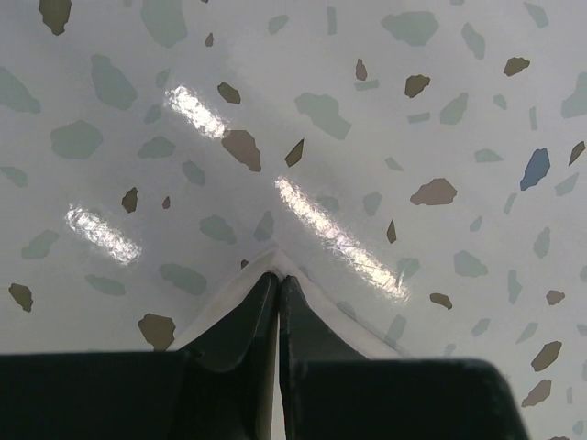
Q1. From this vantage point, how far off is the spot at pixel column 172, row 89, in mm?
A1. 141mm.

Q2. whether the spot at pixel column 505, row 324 is farther from the viewer than the spot at pixel column 247, row 167
Write 1 for yes and 0 for no.
A2. 1

Q3. What is the distance between the spot at pixel column 254, row 288 and the spot at pixel column 299, row 273, measured point to point, in mm?
A3. 42mm.

Q4. From the camera, how far is the spot at pixel column 254, row 288, in mm?
A4. 124mm.

Q5. What's the depth of the spot at pixel column 459, row 199 in this frame, in mm?
A5. 168mm.

Q6. Are the camera and the spot at pixel column 149, row 221 more than 70mm apart? Write 1 for yes and 0 for no.
A6. 1

